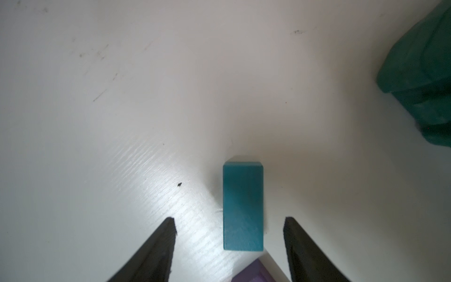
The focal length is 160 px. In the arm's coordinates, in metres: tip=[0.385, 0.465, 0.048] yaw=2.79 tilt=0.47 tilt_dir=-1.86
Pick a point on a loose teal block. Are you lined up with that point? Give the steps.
Loose teal block: at (243, 207)
Going straight down, the gripper lands at: (227, 218)
Error right in the image ≈ 0.011 m
Error up in the image ≈ 0.007 m
Image right, in the arm's axes = (cos(yaw), sin(yaw)) = (cos(2.79), sin(2.79)) = (-0.939, 0.344)
Image up, in the arm's axes = (-sin(yaw), cos(yaw)) = (-0.344, -0.939)
Move = error right × image right + error up × image up = 0.011 × (-0.939, 0.344) + 0.007 × (-0.344, -0.939) = (-0.013, -0.003) m
Goal = tip + move = (0.385, 0.465) + (-0.013, -0.003) = (0.372, 0.462) m
Length of the move = √((-0.013)² + (-0.003)²) = 0.013 m
Lined up (within 0.02 m)? 0.013 < 0.02, so yes
